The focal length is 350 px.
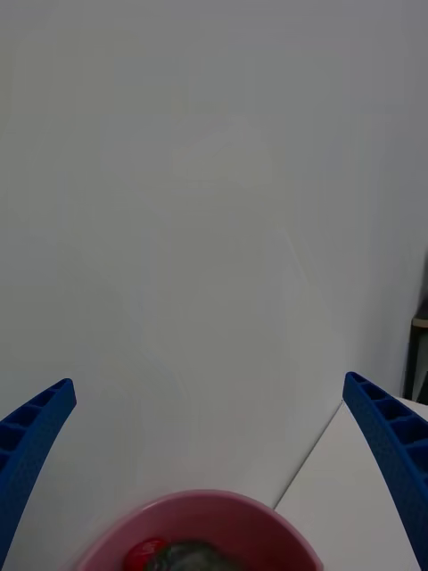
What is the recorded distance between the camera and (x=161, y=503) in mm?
271

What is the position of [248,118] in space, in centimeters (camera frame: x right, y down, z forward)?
(3.1, -14.9, 30.7)

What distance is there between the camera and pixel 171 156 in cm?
24.6

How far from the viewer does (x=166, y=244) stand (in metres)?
0.256

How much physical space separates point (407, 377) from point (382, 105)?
44.29 inches

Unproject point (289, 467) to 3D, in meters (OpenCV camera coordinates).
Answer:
(0.116, 0.271, 0.526)

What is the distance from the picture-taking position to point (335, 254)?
1.762 feet

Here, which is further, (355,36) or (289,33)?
(355,36)

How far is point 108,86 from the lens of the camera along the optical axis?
0.199 metres

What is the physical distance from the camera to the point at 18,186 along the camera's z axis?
0.171 meters

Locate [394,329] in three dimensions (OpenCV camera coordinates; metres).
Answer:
(0.537, 0.125, 1.029)

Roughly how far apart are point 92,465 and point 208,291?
6.13 inches

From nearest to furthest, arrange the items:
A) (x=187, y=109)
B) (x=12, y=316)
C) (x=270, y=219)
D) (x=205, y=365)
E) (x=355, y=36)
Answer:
1. (x=12, y=316)
2. (x=187, y=109)
3. (x=205, y=365)
4. (x=270, y=219)
5. (x=355, y=36)

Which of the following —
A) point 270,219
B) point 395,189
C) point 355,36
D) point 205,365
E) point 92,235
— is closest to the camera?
point 92,235

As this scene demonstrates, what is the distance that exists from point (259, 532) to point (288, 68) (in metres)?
0.418

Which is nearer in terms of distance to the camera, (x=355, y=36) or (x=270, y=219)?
(x=270, y=219)

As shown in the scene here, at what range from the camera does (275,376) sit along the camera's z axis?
435mm

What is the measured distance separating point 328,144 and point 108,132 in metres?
0.337

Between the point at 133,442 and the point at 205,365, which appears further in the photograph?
the point at 205,365

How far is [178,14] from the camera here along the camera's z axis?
22.9cm

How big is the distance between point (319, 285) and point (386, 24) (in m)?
0.432

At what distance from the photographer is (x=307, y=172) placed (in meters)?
0.415

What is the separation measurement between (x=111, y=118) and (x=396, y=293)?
0.957 m
